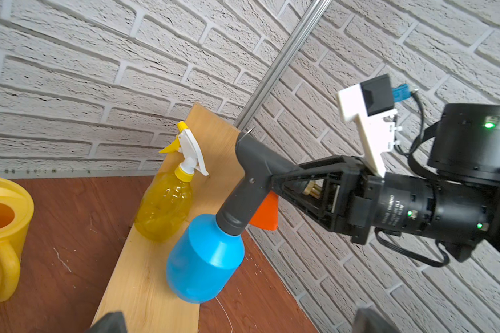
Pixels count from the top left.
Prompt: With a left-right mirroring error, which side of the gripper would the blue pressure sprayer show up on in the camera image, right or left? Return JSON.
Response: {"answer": "right"}

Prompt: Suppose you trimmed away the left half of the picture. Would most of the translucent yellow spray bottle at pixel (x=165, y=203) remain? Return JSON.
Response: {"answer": "no"}

